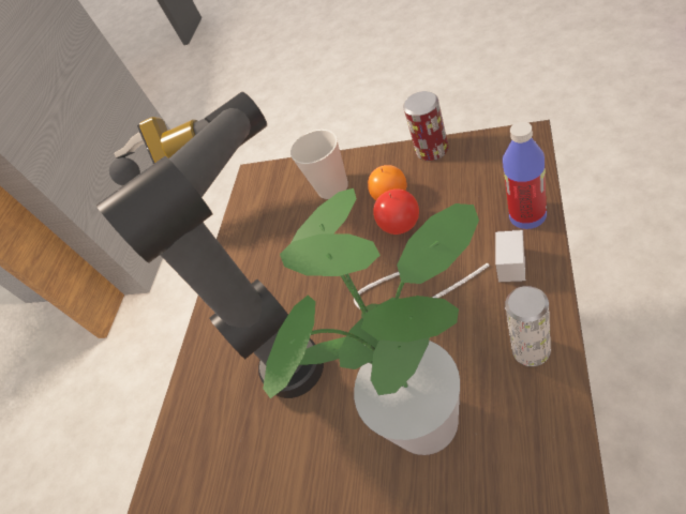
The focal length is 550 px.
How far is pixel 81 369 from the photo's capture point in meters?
1.877

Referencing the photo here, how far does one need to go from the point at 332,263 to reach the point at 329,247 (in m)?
0.020

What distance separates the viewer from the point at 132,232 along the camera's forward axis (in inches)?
21.32

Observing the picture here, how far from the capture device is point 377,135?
2.131m

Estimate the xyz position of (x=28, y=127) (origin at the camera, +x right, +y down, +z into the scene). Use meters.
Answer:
(-0.859, -0.354, 1.580)

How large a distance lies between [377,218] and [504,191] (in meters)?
0.234

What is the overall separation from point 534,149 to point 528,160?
0.056 feet

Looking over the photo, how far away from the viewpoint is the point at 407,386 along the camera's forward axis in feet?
2.230

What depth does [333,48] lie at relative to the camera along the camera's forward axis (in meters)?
2.602

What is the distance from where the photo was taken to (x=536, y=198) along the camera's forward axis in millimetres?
855

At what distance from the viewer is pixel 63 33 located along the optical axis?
5.678ft

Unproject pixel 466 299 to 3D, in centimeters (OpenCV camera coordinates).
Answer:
(19.6, 6.7, 86.7)

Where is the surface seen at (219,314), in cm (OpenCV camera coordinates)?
(-15.4, 7.2, 70.5)

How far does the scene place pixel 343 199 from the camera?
23.54 inches

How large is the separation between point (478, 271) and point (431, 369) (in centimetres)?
25.8

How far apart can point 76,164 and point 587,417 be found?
5.240 ft

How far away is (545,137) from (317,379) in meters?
0.611

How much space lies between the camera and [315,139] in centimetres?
107.4
